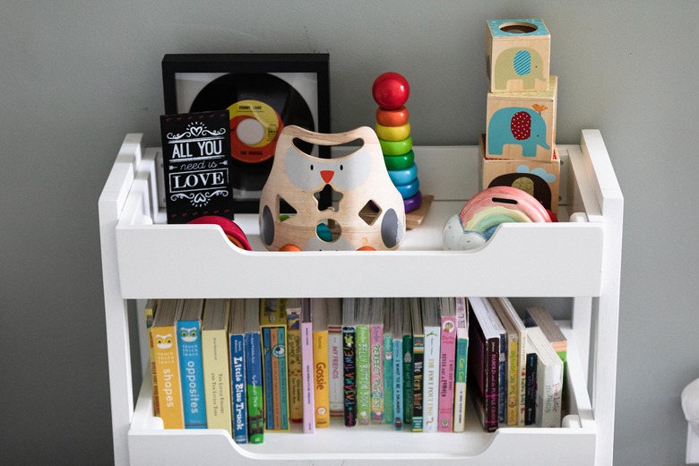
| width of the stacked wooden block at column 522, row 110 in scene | 0.1 m |
